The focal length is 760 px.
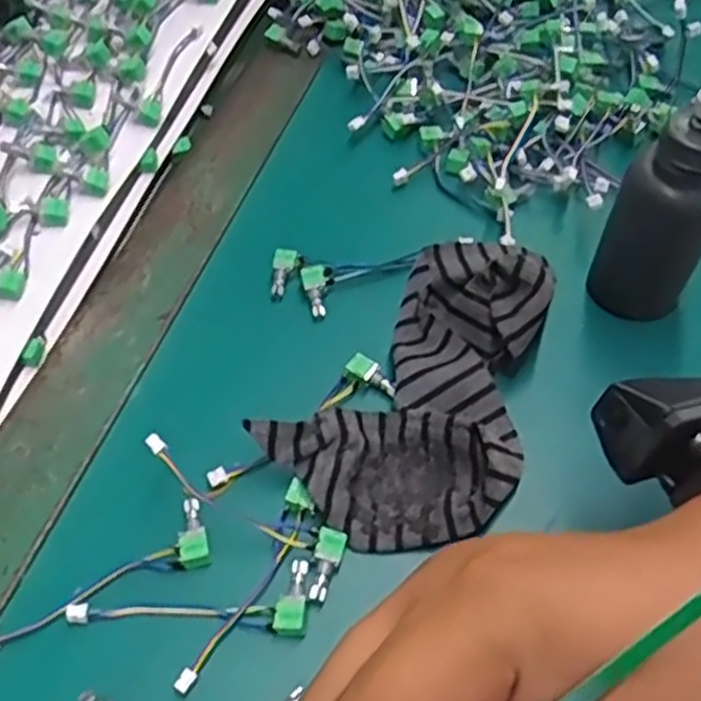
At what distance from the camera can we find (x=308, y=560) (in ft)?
1.017

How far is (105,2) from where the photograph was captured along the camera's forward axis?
51.4cm

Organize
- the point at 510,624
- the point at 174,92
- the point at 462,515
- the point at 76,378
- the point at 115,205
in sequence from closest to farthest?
1. the point at 510,624
2. the point at 462,515
3. the point at 76,378
4. the point at 115,205
5. the point at 174,92

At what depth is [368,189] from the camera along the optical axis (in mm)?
457

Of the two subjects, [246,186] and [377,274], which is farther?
[246,186]

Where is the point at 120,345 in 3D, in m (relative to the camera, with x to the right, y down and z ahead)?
(-0.115, -0.002, 0.384)

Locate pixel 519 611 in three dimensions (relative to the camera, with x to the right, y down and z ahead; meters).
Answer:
(0.036, 0.056, 0.164)

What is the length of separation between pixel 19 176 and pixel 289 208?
0.148 meters

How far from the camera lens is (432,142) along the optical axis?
469 mm

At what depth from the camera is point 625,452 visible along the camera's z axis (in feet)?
0.835

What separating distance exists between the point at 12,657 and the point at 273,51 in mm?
412

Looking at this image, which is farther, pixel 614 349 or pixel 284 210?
pixel 284 210

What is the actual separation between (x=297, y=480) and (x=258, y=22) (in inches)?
14.26

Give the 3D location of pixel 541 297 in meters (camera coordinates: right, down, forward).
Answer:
(0.088, -0.024, 0.352)

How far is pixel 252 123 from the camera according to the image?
19.18 inches

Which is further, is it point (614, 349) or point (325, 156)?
point (325, 156)

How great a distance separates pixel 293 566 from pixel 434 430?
82 mm

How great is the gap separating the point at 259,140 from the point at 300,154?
2.9cm

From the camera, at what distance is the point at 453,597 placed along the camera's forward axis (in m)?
0.170

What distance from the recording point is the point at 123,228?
43.3 cm

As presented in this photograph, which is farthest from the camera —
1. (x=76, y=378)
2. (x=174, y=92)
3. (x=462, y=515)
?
(x=174, y=92)

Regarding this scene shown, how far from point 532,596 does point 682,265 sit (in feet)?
0.814

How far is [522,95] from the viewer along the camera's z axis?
1.514ft
